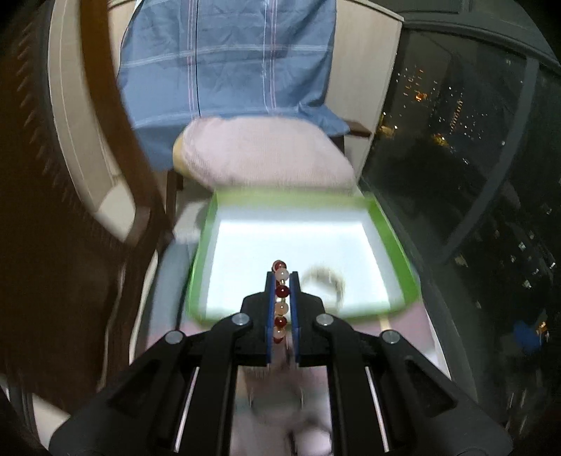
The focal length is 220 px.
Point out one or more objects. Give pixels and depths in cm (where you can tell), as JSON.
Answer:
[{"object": "pale watch", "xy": [324, 278], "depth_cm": 27.5}, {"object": "red-and-cream bead bracelet", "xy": [280, 298]}, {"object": "green box", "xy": [396, 245], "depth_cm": 27.7}]

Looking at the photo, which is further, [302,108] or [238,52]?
[302,108]

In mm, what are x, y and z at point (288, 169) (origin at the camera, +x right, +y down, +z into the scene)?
(14, -96, 380)

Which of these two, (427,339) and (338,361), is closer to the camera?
(338,361)

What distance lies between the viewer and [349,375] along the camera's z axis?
0.046 metres

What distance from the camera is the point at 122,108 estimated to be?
0.551 ft

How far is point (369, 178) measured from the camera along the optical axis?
1.189 meters

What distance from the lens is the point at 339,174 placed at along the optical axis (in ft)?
1.302

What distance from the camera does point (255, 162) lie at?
15.21 inches

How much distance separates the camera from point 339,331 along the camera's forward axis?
0.222 feet

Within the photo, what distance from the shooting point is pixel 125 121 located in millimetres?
178

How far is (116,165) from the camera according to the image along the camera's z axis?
0.637 ft

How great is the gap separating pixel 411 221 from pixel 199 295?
3.142ft

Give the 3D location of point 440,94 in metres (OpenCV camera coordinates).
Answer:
(0.671, -0.538, 0.588)

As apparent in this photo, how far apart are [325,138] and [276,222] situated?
0.311 m

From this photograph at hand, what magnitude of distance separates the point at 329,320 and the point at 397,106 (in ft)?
3.867

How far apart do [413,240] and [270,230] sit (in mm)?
796
